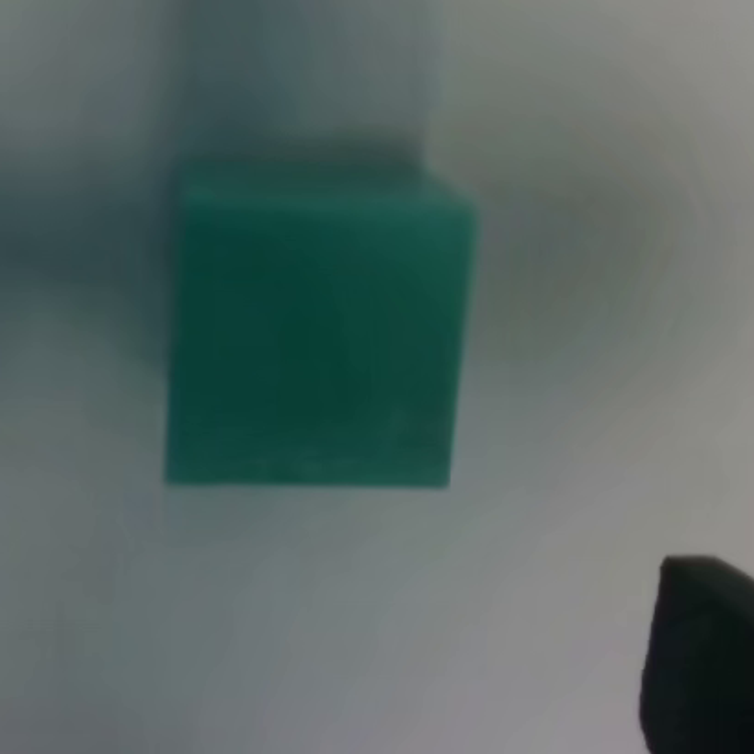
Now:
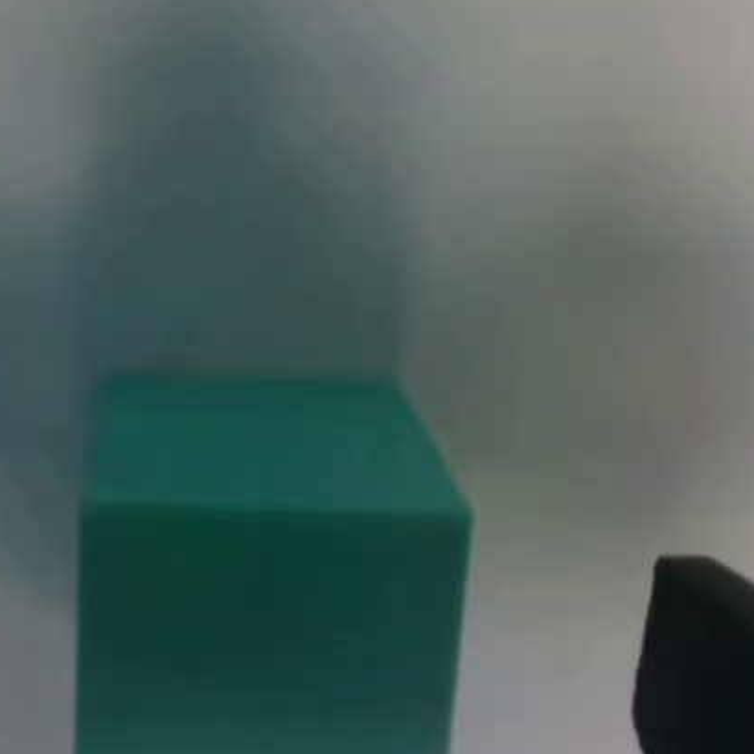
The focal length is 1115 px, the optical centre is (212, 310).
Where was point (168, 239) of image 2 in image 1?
[255, 43]
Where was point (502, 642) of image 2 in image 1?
[538, 397]
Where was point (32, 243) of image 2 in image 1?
[143, 47]
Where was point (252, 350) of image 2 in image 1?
[325, 140]
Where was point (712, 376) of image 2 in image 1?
[717, 157]
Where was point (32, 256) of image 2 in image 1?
[143, 59]
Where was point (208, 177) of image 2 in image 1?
out of view
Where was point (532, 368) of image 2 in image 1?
[562, 152]
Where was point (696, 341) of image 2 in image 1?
[702, 126]
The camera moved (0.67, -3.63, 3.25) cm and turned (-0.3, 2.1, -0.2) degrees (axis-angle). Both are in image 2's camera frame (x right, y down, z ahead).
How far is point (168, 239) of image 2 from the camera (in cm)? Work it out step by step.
Match in image 1: (255, 43)
Lens distortion: small
With the camera's turn undone = (255, 43) rotated by (0.3, -2.1, 0.2) degrees = (215, 37)
Disparity in y = 37 - 239 = -202 px
Pixels from centre = 37 - 310 = -273 px
Depth = (focal length * move down - pixels from centre * move ahead) / disparity = (1115 * (-3.63) - (-273) * 3.25) / (-202) = (-4047.45 - (-887.25)) / (-202) = -3160.2 / (-202) = 15.6 cm
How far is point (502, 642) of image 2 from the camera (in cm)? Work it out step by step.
Match in image 1: (538, 397)
Lens distortion: small
With the camera's turn undone = (538, 397) rotated by (0.3, -2.1, 0.2) degrees = (494, 391)
Disparity in y = 391 - 642 = -251 px
Pixels from centre = 391 - 310 = 81 px
Depth = (focal length * move down - pixels from centre * move ahead) / disparity = (1115 * (-3.63) - 81 * 3.25) / (-251) = (-4047.45 - 263.25) / (-251) = -4310.7 / (-251) = 17.2 cm
